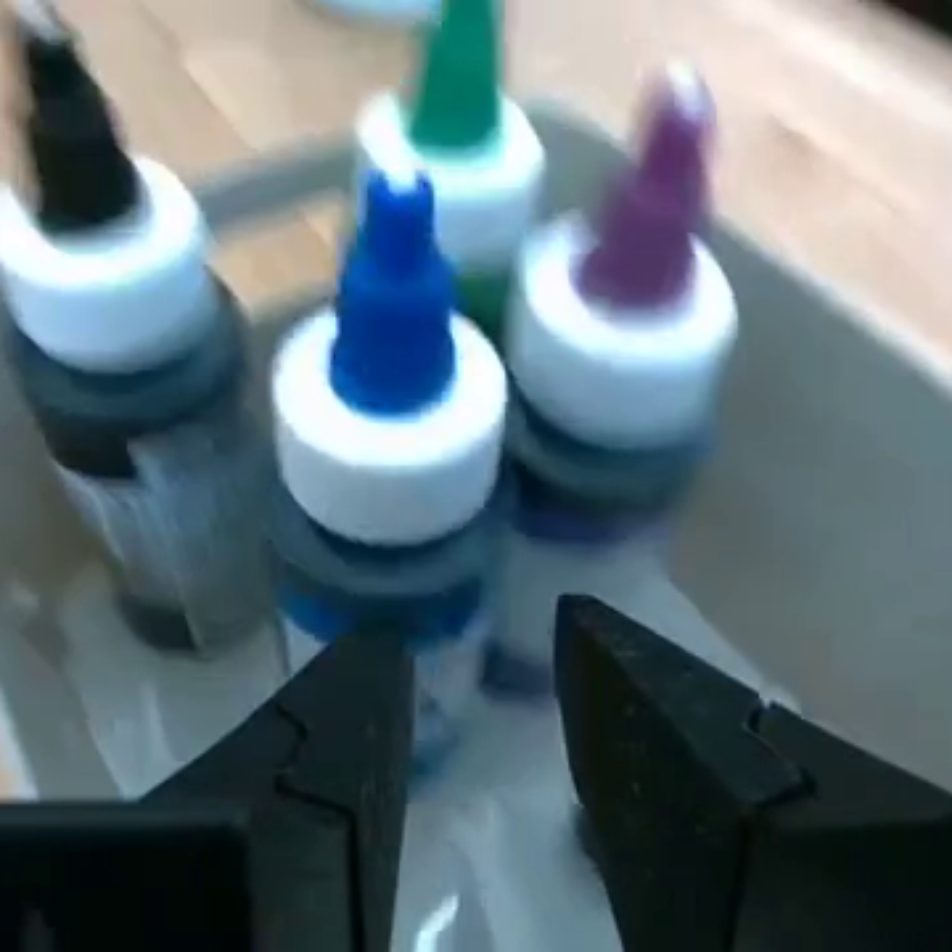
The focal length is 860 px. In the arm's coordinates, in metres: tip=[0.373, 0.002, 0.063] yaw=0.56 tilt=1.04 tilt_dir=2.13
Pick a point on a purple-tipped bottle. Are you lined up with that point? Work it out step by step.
Purple-tipped bottle: at (620, 339)
Where the gripper would land, going straight down: (457, 809)
Offset right in the image: about 0.015 m
Offset up in the image: about 0.025 m
Image right, in the arm's axes = (cos(yaw), sin(yaw)) = (cos(0.56), sin(0.56)) = (0.847, 0.531)
Image up, in the arm's axes = (-sin(yaw), cos(yaw)) = (-0.531, 0.847)
Move = offset right * image right + offset up * image up = 0.015 * (0.847, 0.531) + 0.025 * (-0.531, 0.847) = (-0.001, 0.029) m
Target = tip + move = (0.373, 0.002) + (-0.001, 0.029) = (0.372, 0.031) m
Distance to move = sqrt((-0.001)^2 + 0.029^2) = 0.029 m
Lined up (within 0.02 m)? 0.029 >= 0.02, so no
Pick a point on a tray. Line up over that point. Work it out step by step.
Tray: at (918, 580)
Where the gripper would land, going straight down: (457, 809)
Offset right in the image: about 0.072 m
Offset up in the image: about 0.020 m
Image right, in the arm's axes = (cos(yaw), sin(yaw)) = (cos(0.56), sin(0.56)) = (0.847, 0.531)
Image up, in the arm's axes = (-sin(yaw), cos(yaw)) = (-0.531, 0.847)
Move = offset right * image right + offset up * image up = 0.072 * (0.847, 0.531) + 0.020 * (-0.531, 0.847) = (0.050, 0.055) m
Target = tip + move = (0.373, 0.002) + (0.050, 0.055) = (0.423, 0.057) m
Distance to move = sqrt(0.050^2 + 0.055^2) = 0.074 m
Lined up before moving (within 0.02 m)? 0.074 >= 0.02, so no
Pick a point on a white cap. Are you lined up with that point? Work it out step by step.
White cap: at (390, 477)
Where the gripper would land, going straight down: (457, 809)
Offset right in the image: about -0.012 m
Offset up in the image: about 0.007 m
Image right, in the arm's axes = (cos(yaw), sin(yaw)) = (cos(0.56), sin(0.56)) = (0.847, 0.531)
Image up, in the arm's axes = (-sin(yaw), cos(yaw)) = (-0.531, 0.847)
Move = offset right * image right + offset up * image up = -0.012 * (0.847, 0.531) + 0.007 * (-0.531, 0.847) = (-0.014, 0.000) m
Target = tip + move = (0.373, 0.002) + (-0.014, 0.000) = (0.359, 0.002) m
Distance to move = sqrt((-0.014)^2 + 0.000^2) = 0.014 m
Lined up (within 0.02 m)? 0.014 < 0.02, so yes
